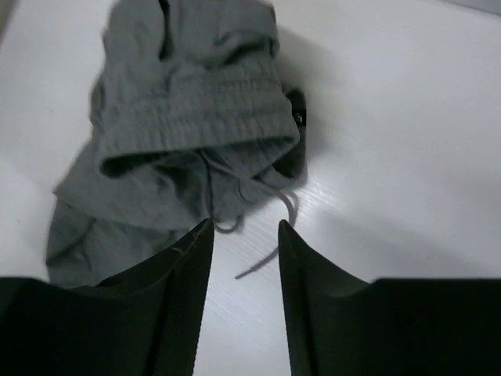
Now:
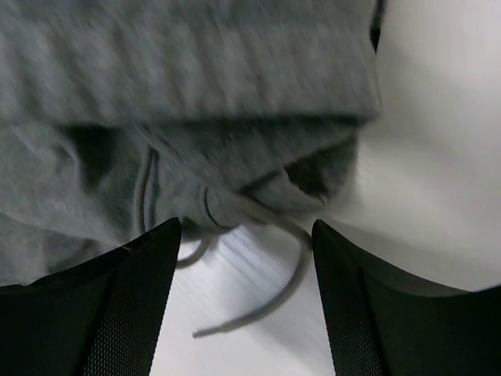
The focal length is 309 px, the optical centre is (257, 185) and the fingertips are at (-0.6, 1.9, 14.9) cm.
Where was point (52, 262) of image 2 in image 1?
[154, 245]
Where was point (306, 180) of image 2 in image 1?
[284, 170]
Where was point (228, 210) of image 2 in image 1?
[251, 192]
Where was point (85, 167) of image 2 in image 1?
[178, 187]
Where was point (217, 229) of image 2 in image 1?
[247, 204]
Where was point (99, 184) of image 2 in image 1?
[184, 195]
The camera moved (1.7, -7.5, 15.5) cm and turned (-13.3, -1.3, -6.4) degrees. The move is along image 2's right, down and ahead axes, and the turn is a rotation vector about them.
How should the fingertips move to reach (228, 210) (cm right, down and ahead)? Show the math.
In image 1: (251, 192)
Lens distortion: small
Corrected for the turn = (251, 192) rotated by (13.3, 1.3, 6.4) degrees = (261, 119)
Shift in y = 119 − 210 = -91 px
Pixels from centre = 119 − 185 = -66 px
Depth = (focal length × move down − pixels from centre × move ahead) ÷ shift = (309 × (-7.5) − (-66) × 15.5) ÷ (-91) = (-2317.5 − (-1023)) ÷ (-91) = -1294.5 ÷ (-91) = 14.2 cm
Right of the camera = (x − centre x) × depth ÷ focal length = (228 − 257) × 14.2 ÷ 309 = -1.3 cm
Down from the camera = (y − centre y) × depth ÷ focal length = (210 − 185) × 14.2 ÷ 309 = 1.1 cm
Offset = (right, down, depth) − fingertips = (-1.3, 1.1, 14.2) − (-0.6, 1.9, 14.9) = (-0.7, -0.8, -0.7) cm
Would the fingertips close on that exact spot? yes
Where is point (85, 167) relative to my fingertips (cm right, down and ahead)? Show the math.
In image 1: (178, 187)
Lens distortion: small
Corrected for the turn = (178, 187) rotated by (13.3, 1.3, 6.4) degrees = (188, 106)
Shift in x = 188 − 85 = 103 px
Pixels from centre = 188 − 257 = -69 px
Depth = (focal length × move right − pixels from centre × move ahead) ÷ shift = (309 × 1.7 − (-69) × 15.5) ÷ 103 = (525.3 − (-1069.5)) ÷ 103 = 1594.8 ÷ 103 = 15.5 cm
Right of the camera = (x − centre x) × depth ÷ focal length = (85 − 257) × 15.5 ÷ 309 = -8.6 cm
Down from the camera = (y − centre y) × depth ÷ focal length = (167 − 185) × 15.5 ÷ 309 = -0.9 cm
Offset = (right, down, depth) − fingertips = (-8.6, -0.9, 15.5) − (-0.6, 1.9, 14.9) = (-8.0, -2.8, 0.6) cm
Would the fingertips close on that exact spot? no
